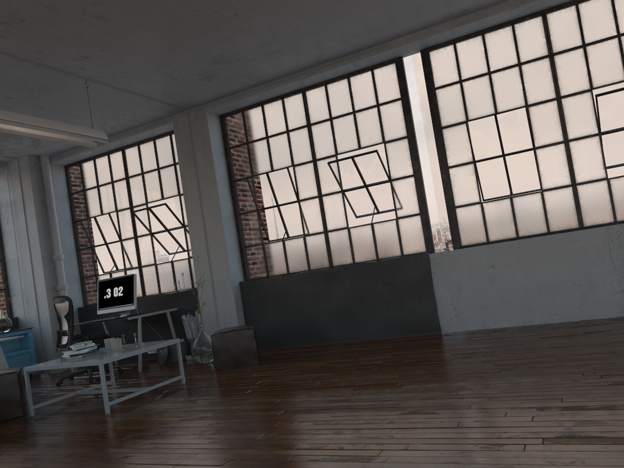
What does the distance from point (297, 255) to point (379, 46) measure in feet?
8.75

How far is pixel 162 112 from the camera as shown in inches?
279

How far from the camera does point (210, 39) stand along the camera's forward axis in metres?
5.23

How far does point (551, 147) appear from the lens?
5560mm

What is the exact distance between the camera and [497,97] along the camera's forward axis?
5.77 m

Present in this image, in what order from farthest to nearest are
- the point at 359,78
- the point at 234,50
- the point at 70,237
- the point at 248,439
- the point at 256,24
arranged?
the point at 70,237
the point at 359,78
the point at 234,50
the point at 256,24
the point at 248,439

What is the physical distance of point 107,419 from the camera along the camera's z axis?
4.25 meters

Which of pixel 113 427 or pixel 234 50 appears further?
pixel 234 50

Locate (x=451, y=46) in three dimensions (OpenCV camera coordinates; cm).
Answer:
(154, -224, 597)

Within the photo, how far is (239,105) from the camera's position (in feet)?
23.0

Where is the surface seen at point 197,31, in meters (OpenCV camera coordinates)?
(-1.06, -2.02, 5.02)

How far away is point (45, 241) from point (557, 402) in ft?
24.6

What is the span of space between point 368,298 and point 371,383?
2324 mm

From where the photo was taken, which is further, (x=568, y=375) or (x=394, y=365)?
(x=394, y=365)

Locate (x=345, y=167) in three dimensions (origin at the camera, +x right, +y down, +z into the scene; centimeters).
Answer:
(40, -95, 631)

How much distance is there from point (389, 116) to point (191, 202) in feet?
9.21

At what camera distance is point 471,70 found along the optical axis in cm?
588

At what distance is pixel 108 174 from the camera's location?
826cm

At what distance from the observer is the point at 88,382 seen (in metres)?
6.47

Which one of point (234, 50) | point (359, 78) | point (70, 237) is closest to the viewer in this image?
point (234, 50)

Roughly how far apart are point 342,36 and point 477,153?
191 cm

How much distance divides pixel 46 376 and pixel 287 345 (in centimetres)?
361

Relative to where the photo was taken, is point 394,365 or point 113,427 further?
point 394,365
